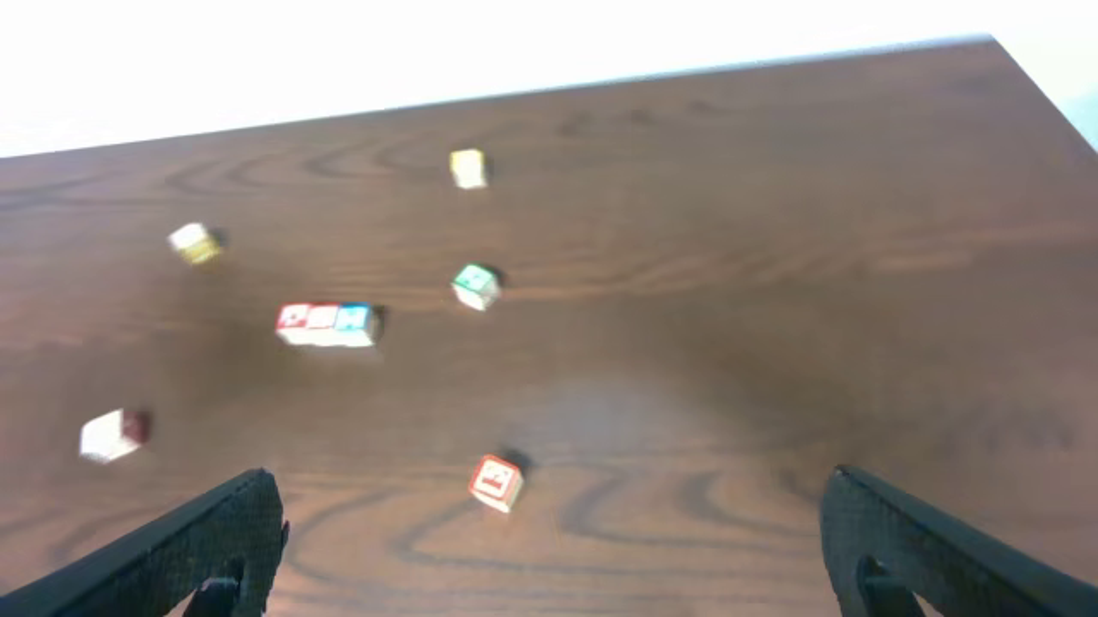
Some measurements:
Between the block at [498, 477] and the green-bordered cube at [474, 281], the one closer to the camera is the block.
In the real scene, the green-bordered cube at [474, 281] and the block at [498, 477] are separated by 19.5 cm, point to point.
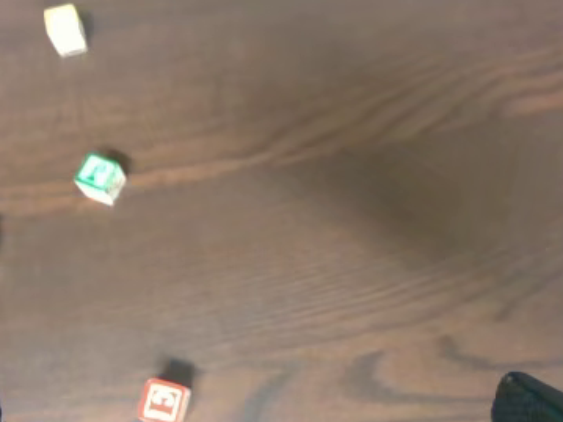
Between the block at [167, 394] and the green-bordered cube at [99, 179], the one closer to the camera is the block.
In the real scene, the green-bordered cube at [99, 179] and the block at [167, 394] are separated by 18.7 cm, point to point.
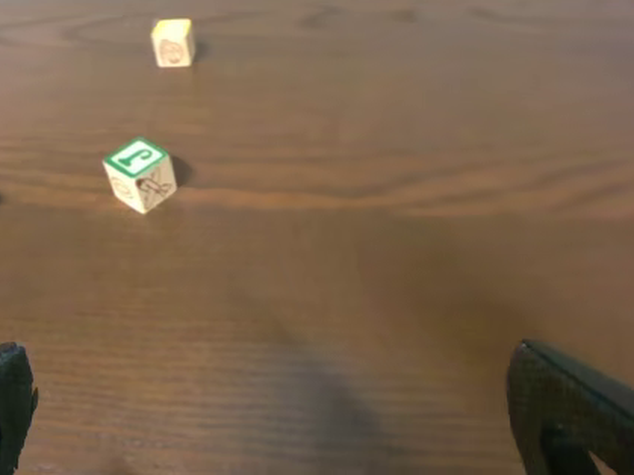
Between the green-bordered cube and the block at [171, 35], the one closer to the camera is the green-bordered cube.
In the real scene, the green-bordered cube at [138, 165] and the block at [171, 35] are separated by 16.8 cm, point to point.
